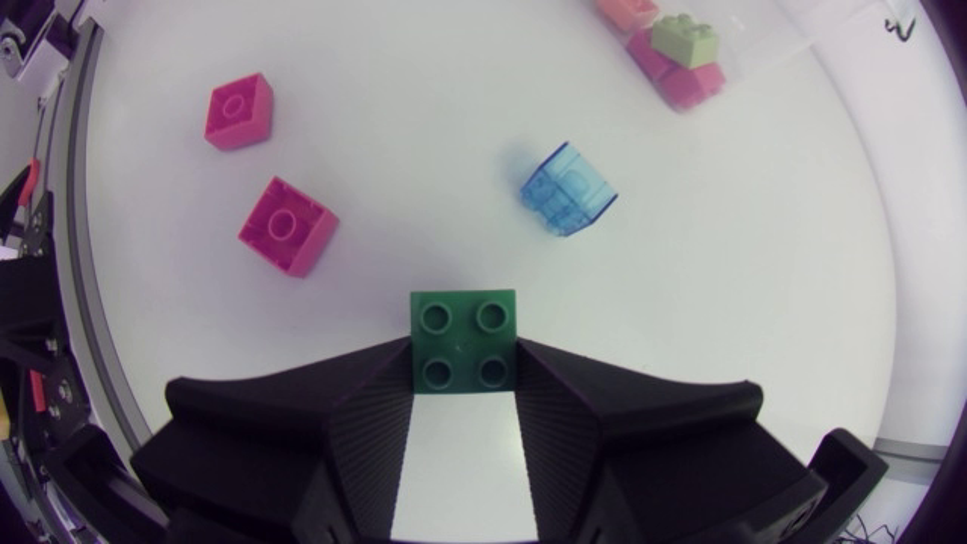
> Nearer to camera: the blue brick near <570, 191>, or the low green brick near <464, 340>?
low green brick
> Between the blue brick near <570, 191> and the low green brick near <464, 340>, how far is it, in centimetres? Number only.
7.2
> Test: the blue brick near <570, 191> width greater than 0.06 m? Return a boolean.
false
